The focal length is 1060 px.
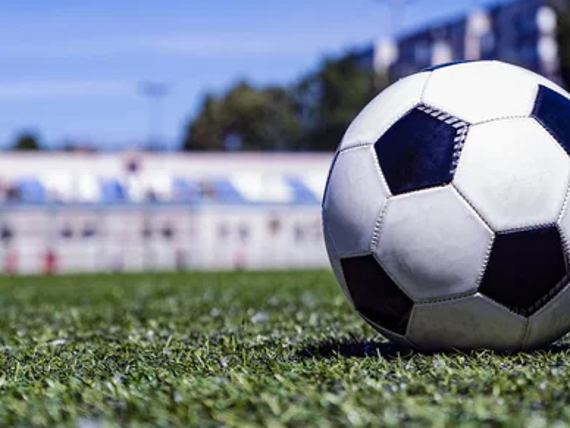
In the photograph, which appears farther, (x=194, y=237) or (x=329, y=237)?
(x=194, y=237)

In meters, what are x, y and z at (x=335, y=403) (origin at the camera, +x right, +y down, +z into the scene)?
(0.17, 0.64, 3.59)

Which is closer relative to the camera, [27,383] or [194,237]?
[27,383]

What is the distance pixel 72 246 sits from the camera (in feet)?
122

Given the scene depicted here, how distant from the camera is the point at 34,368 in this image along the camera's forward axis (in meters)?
5.28

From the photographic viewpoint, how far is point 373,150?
5278 millimetres

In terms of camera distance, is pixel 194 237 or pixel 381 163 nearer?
pixel 381 163

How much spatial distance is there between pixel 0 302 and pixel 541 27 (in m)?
70.6

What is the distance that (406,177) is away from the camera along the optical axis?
16.7ft

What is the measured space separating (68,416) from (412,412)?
1132 millimetres

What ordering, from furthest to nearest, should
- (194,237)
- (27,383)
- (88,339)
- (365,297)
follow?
1. (194,237)
2. (88,339)
3. (365,297)
4. (27,383)

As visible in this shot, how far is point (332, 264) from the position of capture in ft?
18.4

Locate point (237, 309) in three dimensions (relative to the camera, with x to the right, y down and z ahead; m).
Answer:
(-0.45, 0.90, 9.98)

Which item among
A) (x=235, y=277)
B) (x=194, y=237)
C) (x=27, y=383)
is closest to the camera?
(x=27, y=383)

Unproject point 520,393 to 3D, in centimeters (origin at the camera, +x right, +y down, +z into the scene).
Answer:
(85, 64, 386)

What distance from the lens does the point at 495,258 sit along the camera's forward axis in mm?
5045

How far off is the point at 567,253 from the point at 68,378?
2423mm

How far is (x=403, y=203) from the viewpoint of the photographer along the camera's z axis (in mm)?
5084

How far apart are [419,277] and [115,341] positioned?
102 inches

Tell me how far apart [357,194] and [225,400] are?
180cm

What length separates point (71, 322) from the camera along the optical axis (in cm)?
894

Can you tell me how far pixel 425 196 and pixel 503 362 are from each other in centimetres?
84

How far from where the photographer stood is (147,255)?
3727 cm
